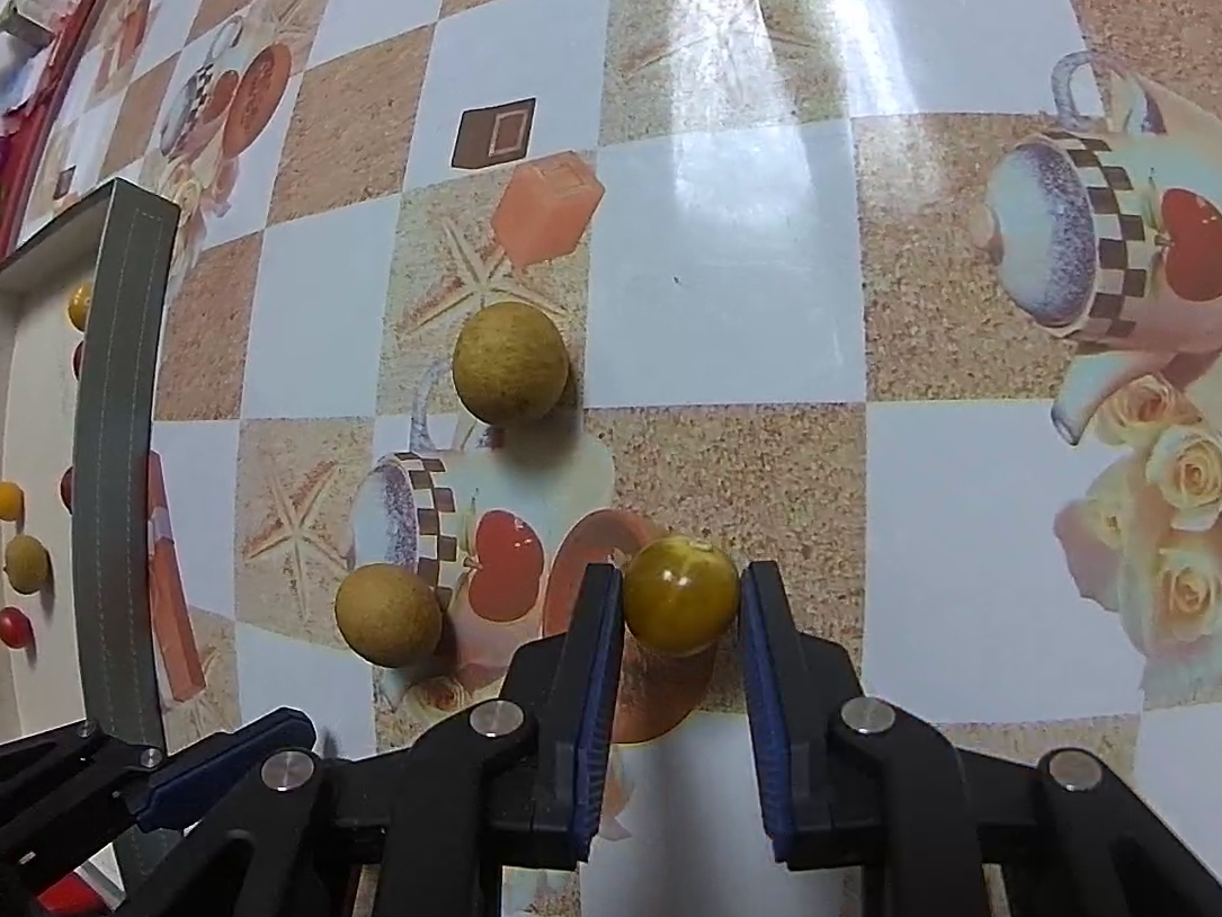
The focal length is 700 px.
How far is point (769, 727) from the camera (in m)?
0.081
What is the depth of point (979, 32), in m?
0.139
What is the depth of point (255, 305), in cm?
19.9
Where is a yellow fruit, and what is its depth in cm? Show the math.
Position in the image: (678, 590)
Edge pixels: (663, 654), (694, 539)
Span in the image = √((694 − 663)² + (654 − 539)²) = 119 px
True span ≈ 2.1 cm
Distance from the camera = focal length × true span / span in the image = 700 × 2.1 / 119 = 12.4 cm
